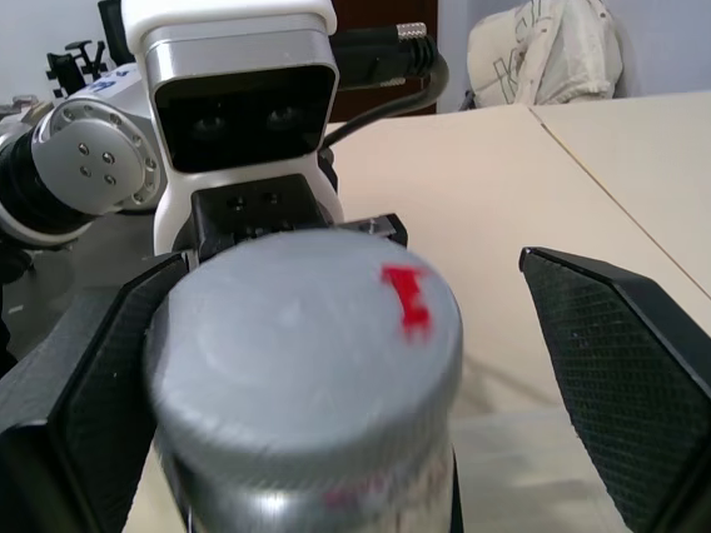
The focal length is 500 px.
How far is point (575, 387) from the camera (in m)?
0.082
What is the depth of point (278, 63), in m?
0.102
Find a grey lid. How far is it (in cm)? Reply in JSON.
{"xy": [289, 377], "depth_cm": 6.6}
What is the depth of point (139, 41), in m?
0.102
